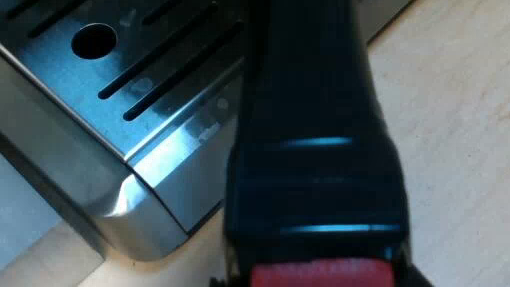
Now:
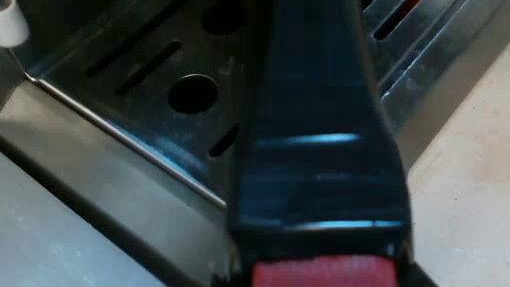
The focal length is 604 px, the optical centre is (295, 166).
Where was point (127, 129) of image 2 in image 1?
[33, 69]
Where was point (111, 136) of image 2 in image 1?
[20, 74]
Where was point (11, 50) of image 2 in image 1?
out of view
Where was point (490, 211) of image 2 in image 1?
hidden
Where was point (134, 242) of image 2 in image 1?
[29, 167]
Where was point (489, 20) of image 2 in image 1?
out of view
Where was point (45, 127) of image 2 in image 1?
out of view
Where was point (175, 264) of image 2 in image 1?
[59, 187]
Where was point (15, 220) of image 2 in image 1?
out of view
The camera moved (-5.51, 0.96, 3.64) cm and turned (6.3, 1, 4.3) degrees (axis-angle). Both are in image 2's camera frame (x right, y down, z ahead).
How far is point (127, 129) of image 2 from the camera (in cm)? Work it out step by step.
In image 1: (33, 69)
Lens distortion: small
Corrected for the turn = (33, 69) rotated by (-6.3, -1, -4.3) degrees = (19, 156)
Shift in x = 19 - 127 = -108 px
Pixels from centre = 19 - 295 = -276 px
Depth = (focal length * move right - pixels from centre * move ahead) / shift = (604 * (-5.51) - (-276) * 3.64) / (-108) = (-3328.04 - (-1004.64)) / (-108) = -2323.4 / (-108) = 21.5 cm
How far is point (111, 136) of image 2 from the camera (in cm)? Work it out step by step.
In image 1: (20, 74)
Lens distortion: small
Corrected for the turn = (20, 74) rotated by (-6.3, -1, -4.3) degrees = (6, 162)
Shift in x = 6 - 111 = -105 px
Pixels from centre = 6 - 295 = -289 px
Depth = (focal length * move right - pixels from centre * move ahead) / shift = (604 * (-5.51) - (-289) * 3.64) / (-105) = (-3328.04 - (-1051.96)) / (-105) = -2276.08 / (-105) = 21.7 cm
